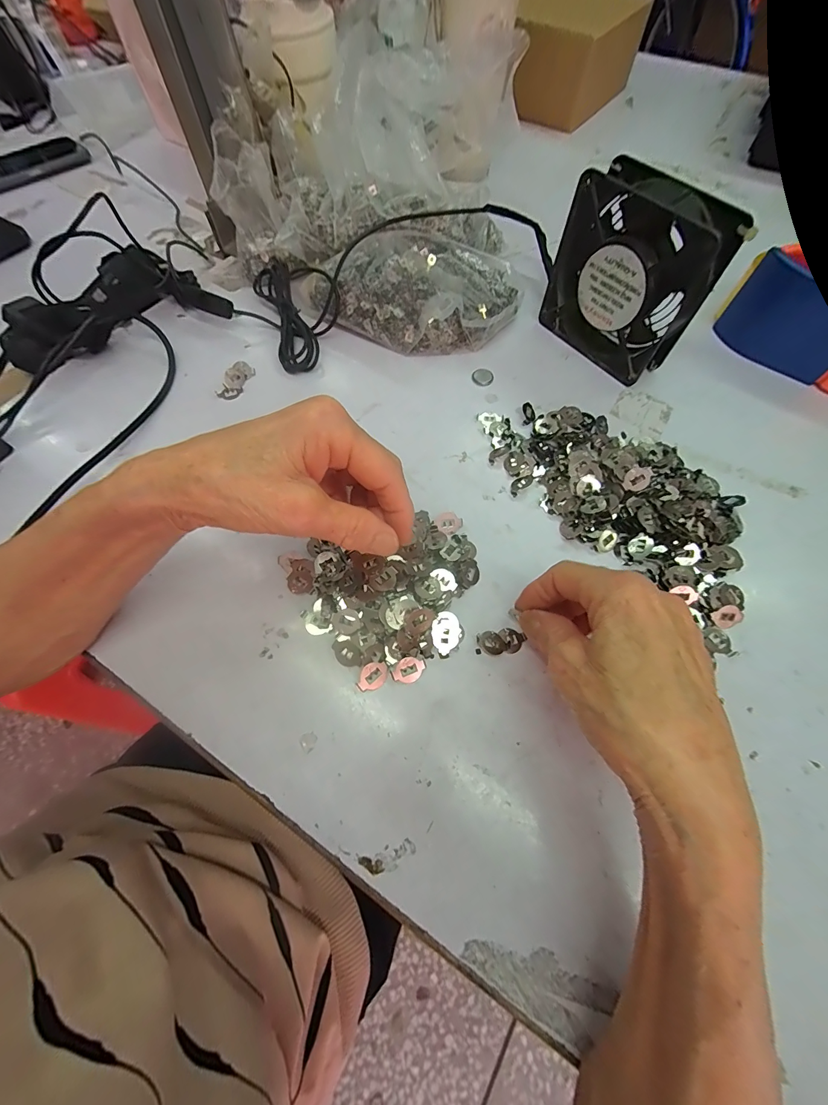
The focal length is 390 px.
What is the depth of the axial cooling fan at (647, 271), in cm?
31.7
